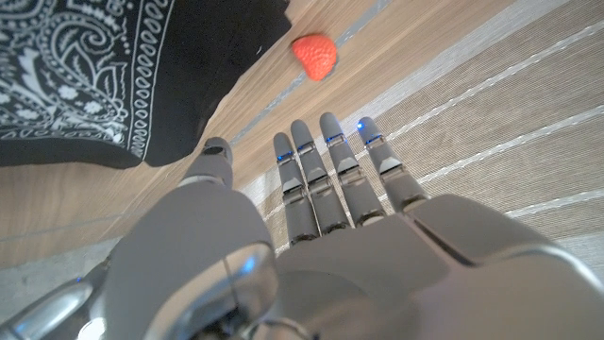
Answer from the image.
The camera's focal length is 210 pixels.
(1) gripper aperture needed for the small red toy strawberry at pixel (x=314, y=57)? I need it in cm.
Solution: 4.1
(2) Tell me the distance from the viewpoint to the small red toy strawberry at pixel (x=314, y=57). I need it in cm.
Solution: 22.6
